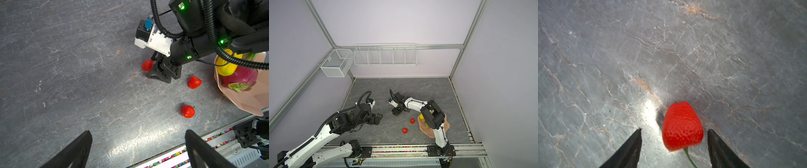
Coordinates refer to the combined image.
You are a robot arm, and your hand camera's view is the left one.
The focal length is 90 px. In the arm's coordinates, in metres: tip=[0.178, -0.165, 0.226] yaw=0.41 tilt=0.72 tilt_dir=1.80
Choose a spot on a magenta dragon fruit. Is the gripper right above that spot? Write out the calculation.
Magenta dragon fruit: pixel (239, 78)
Spot straight below the gripper: (124, 116)
Offset right in the picture ≈ 0.357 m
Offset up in the picture ≈ 0.107 m
Picture right, in the arm's axes = (cos(yaw), sin(yaw)) = (cos(0.41), sin(0.41)) = (0.917, 0.399)
Picture up, in the arm's axes = (-sin(yaw), cos(yaw)) = (-0.399, 0.917)
Move = offset right × picture right + offset up × picture up = 0.357 × (0.917, 0.399) + 0.107 × (-0.399, 0.917) = (0.285, 0.241) m
New position = tip + move = (0.178, -0.165) + (0.285, 0.241) = (0.463, 0.076) m
Length of the move = √(0.285² + 0.241²) = 0.373 m
Lined up (within 0.02 m)? 0.373 ≥ 0.02, so no
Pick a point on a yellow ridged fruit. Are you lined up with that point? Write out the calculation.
Yellow ridged fruit: pixel (226, 68)
Spot straight below the gripper: (124, 116)
Offset right in the picture ≈ 0.301 m
Offset up in the picture ≈ 0.132 m
Picture right, in the arm's axes = (cos(yaw), sin(yaw)) = (cos(0.41), sin(0.41)) = (0.917, 0.399)
Picture up, in the arm's axes = (-sin(yaw), cos(yaw)) = (-0.399, 0.917)
Move = offset right × picture right + offset up × picture up = 0.301 × (0.917, 0.399) + 0.132 × (-0.399, 0.917) = (0.223, 0.241) m
New position = tip + move = (0.178, -0.165) + (0.223, 0.241) = (0.401, 0.076) m
Length of the move = √(0.223² + 0.241²) = 0.328 m
Lined up (within 0.02 m)? 0.328 ≥ 0.02, so no
